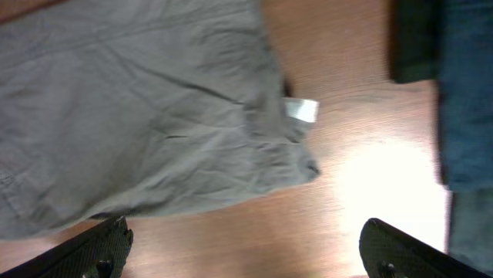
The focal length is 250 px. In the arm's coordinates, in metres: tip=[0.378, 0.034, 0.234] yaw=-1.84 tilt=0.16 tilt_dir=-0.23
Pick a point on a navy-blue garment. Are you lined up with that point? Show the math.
Navy-blue garment: at (466, 60)
Where the gripper would land: (246, 115)
Offset right in the image ≈ 0.256 m
Offset up in the image ≈ 0.070 m
Image right, in the arm's axes = (cos(yaw), sin(yaw)) = (cos(-1.84), sin(-1.84)) = (-0.266, -0.964)
Image up, in the arm's axes = (-sin(yaw), cos(yaw)) = (0.964, -0.266)
Move = offset right × image right + offset up × image up = 0.256 × (-0.266, -0.964) + 0.070 × (0.964, -0.266) = (-0.001, -0.265) m
Target = tip + move = (0.378, 0.034) + (-0.001, -0.265) = (0.377, -0.231) m
Distance to move = √((-0.001)² + (-0.265)²) = 0.265 m
Lined up (within 0.02 m)? 0.265 ≥ 0.02, so no
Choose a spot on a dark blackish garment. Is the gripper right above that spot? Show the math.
Dark blackish garment: at (414, 26)
Where the gripper would land: (246, 115)
Offset right in the image ≈ 0.196 m
Offset up in the image ≈ 0.107 m
Image right, in the arm's axes = (cos(yaw), sin(yaw)) = (cos(-1.84), sin(-1.84)) = (-0.266, -0.964)
Image up, in the arm's axes = (-sin(yaw), cos(yaw)) = (0.964, -0.266)
Move = offset right × image right + offset up × image up = 0.196 × (-0.266, -0.964) + 0.107 × (0.964, -0.266) = (0.051, -0.217) m
Target = tip + move = (0.378, 0.034) + (0.051, -0.217) = (0.429, -0.183) m
Distance to move = √(0.051² + (-0.217)²) = 0.223 m
Lined up (within 0.02 m)? 0.223 ≥ 0.02, so no
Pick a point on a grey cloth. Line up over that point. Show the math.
Grey cloth: at (149, 130)
Where the gripper would land: (246, 115)
Offset right in the image ≈ -0.132 m
Offset up in the image ≈ -0.023 m
Image right, in the arm's axes = (cos(yaw), sin(yaw)) = (cos(-1.84), sin(-1.84)) = (-0.266, -0.964)
Image up, in the arm's axes = (-sin(yaw), cos(yaw)) = (0.964, -0.266)
Move = offset right × image right + offset up × image up = -0.132 × (-0.266, -0.964) + (-0.023) × (0.964, -0.266) = (0.013, 0.133) m
Target = tip + move = (0.378, 0.034) + (0.013, 0.133) = (0.391, 0.167) m
Distance to move = √(0.013² + 0.133²) = 0.134 m
Already lined up (within 0.02 m)? 0.134 ≥ 0.02, so no
